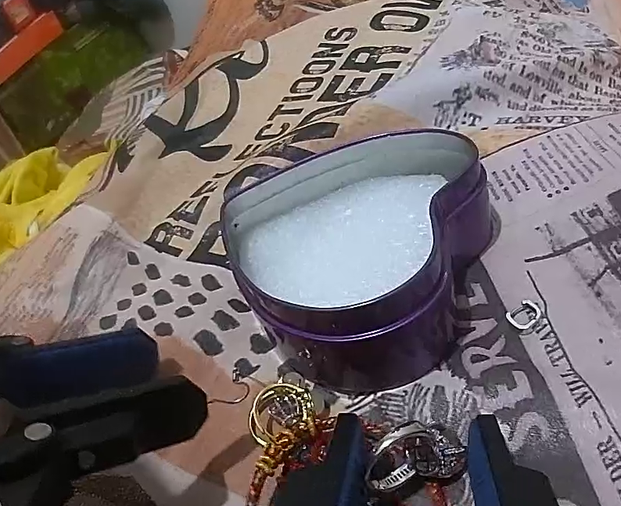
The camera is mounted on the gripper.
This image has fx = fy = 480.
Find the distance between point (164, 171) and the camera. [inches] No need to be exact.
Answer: 10 in.
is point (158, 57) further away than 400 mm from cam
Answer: Yep.
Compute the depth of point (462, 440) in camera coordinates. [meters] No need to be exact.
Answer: 0.12 m.
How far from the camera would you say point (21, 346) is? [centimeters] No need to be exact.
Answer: 13 cm.
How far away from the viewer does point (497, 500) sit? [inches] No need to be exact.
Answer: 3 in.
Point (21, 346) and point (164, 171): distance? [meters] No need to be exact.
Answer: 0.15 m.
